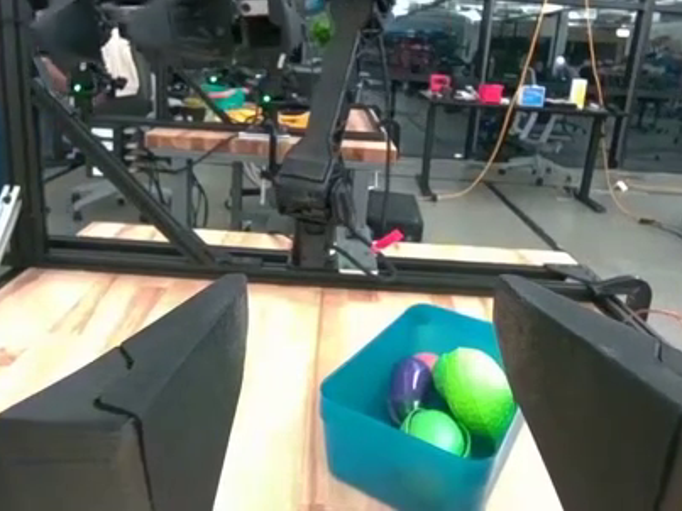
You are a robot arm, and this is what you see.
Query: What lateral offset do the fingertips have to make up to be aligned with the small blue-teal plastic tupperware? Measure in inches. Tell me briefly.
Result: 1.0 in right, approximately.
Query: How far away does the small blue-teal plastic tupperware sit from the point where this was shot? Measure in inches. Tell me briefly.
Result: Close to 13.9 in.
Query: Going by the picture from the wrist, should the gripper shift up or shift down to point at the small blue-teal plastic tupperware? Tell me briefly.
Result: Shift down, then it points at the small blue-teal plastic tupperware.
